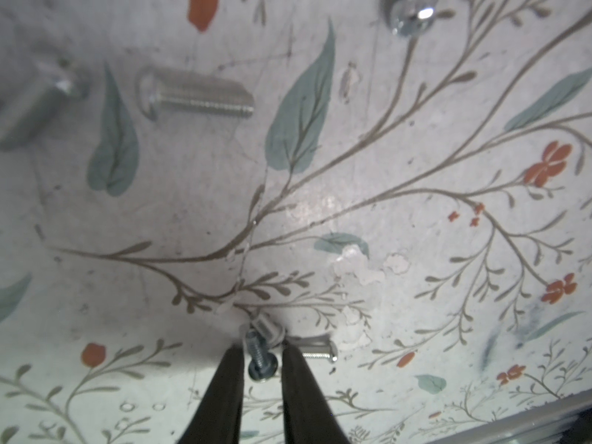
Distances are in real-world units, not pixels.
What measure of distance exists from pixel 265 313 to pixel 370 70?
0.240ft

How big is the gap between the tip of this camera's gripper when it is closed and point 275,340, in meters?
0.014

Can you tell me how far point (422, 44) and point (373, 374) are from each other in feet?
0.399

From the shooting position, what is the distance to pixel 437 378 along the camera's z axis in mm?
140

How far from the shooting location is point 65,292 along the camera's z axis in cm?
6.3

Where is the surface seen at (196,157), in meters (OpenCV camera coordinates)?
(-0.024, -0.015, 0.058)

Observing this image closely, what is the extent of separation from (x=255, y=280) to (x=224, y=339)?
2.5 cm

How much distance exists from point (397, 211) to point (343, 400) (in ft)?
0.312

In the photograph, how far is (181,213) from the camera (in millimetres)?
63

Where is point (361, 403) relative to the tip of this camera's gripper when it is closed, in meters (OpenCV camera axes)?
(0.044, 0.036, 0.037)

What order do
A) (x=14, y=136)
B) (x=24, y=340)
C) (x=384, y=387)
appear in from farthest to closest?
(x=384, y=387)
(x=24, y=340)
(x=14, y=136)

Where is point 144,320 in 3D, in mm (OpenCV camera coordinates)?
(-48, 29, 74)

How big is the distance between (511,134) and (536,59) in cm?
1.8

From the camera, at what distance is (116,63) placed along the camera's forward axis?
0.048 metres

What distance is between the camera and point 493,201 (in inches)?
3.65

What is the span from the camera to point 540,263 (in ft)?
0.380

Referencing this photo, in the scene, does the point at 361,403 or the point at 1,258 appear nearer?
the point at 1,258

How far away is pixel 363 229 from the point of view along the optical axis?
0.267ft

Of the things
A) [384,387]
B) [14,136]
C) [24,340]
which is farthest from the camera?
[384,387]

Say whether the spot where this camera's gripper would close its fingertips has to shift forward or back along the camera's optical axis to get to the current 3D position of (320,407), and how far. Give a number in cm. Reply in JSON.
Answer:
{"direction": "back", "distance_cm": 2.9}

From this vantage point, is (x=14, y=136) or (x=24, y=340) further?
(x=24, y=340)

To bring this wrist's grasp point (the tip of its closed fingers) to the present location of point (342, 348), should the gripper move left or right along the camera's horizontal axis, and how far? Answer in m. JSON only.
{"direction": "right", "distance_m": 0.030}

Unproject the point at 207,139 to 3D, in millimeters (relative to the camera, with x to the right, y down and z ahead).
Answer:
(-21, -18, 57)

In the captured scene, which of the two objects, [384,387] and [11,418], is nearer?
[11,418]

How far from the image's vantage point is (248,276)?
7.7 centimetres

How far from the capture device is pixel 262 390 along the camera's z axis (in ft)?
0.244

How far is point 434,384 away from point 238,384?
11.9 cm
